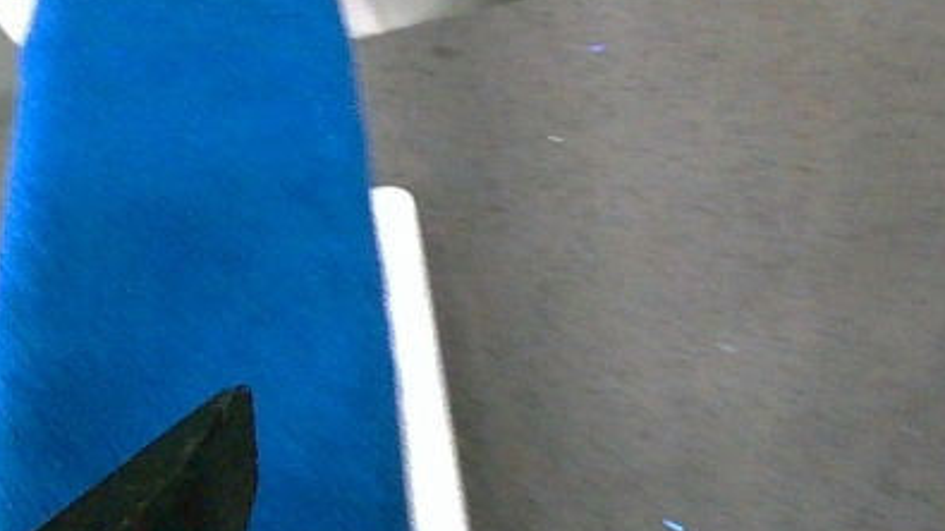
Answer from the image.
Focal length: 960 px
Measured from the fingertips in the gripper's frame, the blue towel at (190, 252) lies 4.2 in to the left, 2.7 in down and 5.9 in forward.
